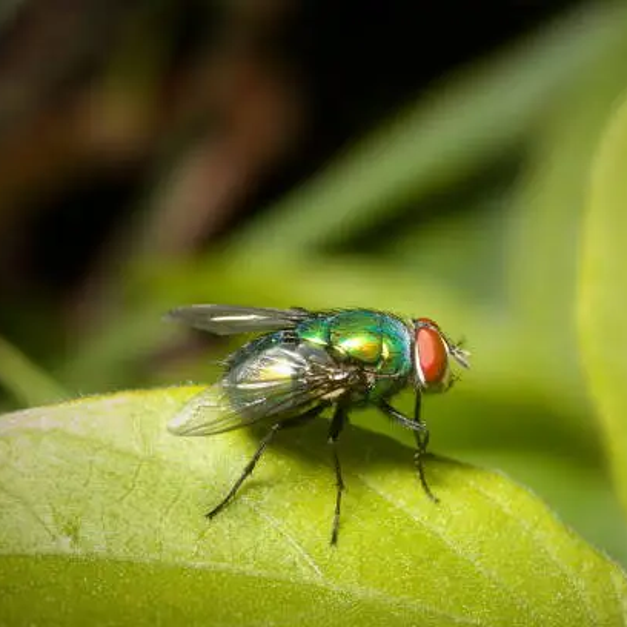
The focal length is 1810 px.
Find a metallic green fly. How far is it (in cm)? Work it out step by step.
Pixel: (315, 375)
Endpoints: (168, 424), (466, 363)
Apparent size = √((466 − 168)² + (424 − 363)²) = 304 px
Real size ≈ 1.0 cm
Distance from the camera = focal length × real size ÷ apparent size = 1810 × 1.0 ÷ 304 = 6.0 cm
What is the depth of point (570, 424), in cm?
7.4
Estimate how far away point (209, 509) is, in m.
0.047
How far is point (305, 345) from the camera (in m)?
0.063
